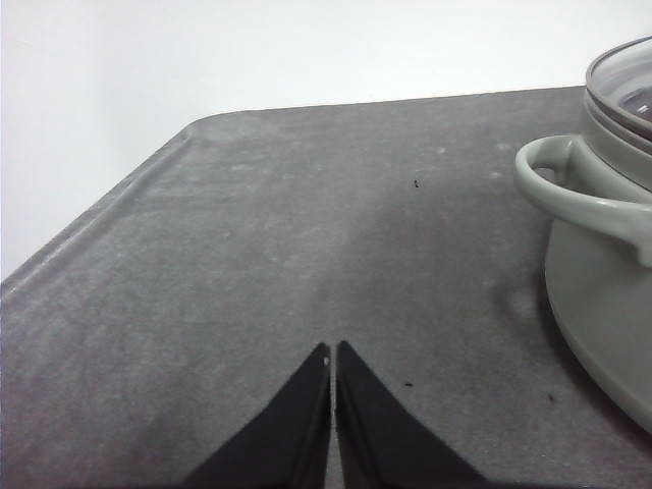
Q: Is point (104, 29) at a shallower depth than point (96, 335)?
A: no
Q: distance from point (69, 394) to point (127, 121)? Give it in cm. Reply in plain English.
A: Point (69, 394) and point (127, 121) are 59.8 cm apart.
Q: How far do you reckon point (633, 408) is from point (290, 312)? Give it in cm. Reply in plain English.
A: As the crow flies, point (633, 408) to point (290, 312) is 20.7 cm.
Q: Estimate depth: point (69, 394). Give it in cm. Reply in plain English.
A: The camera sees point (69, 394) at a depth of 28.6 cm.
